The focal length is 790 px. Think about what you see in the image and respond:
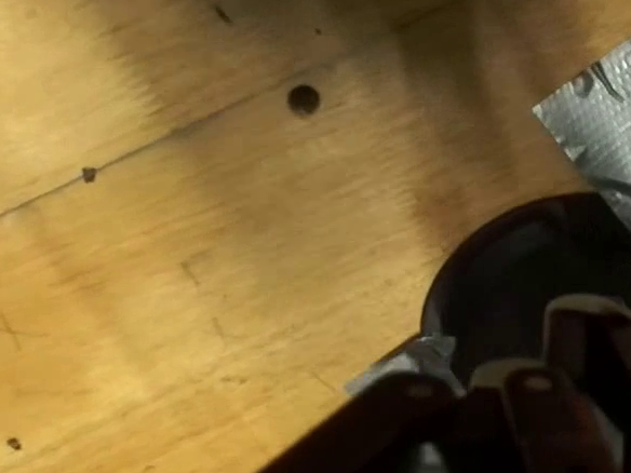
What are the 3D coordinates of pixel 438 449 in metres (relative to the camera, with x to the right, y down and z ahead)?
(0.018, 0.032, 0.116)

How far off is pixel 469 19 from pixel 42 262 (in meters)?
0.156

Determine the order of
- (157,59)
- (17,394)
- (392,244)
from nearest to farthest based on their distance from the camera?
1. (157,59)
2. (392,244)
3. (17,394)

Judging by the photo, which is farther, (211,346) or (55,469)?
(55,469)

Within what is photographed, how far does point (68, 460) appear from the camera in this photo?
31.2cm

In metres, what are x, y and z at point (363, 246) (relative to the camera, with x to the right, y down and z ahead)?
(0.017, 0.003, 0.268)

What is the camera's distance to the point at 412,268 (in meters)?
0.272

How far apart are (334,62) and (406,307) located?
0.301ft

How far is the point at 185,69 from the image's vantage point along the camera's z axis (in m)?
0.239

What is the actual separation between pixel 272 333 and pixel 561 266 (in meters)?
0.104

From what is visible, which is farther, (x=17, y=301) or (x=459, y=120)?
(x=17, y=301)

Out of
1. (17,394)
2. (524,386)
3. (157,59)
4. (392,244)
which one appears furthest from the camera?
(17,394)

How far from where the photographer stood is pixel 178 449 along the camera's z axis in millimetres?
310

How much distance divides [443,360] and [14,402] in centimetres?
15.1

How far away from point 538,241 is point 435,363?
2.45 inches

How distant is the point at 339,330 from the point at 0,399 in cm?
12.0

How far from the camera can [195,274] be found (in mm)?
273

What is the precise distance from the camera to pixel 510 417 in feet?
0.376

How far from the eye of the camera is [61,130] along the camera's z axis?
0.817 feet

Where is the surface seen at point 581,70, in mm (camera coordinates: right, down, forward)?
(82, -52, 237)

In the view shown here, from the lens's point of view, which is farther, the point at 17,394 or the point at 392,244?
the point at 17,394

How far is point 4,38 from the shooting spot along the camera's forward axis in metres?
0.236

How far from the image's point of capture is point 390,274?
0.273 meters
